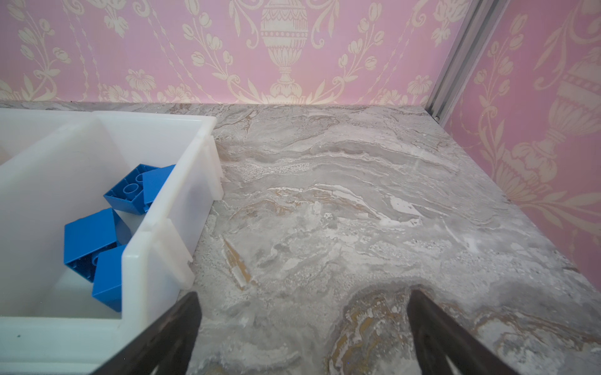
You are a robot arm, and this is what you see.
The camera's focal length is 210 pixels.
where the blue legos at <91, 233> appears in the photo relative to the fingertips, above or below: Above
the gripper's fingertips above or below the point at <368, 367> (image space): Above
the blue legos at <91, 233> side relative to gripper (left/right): Left
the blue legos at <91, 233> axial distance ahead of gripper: 68 mm
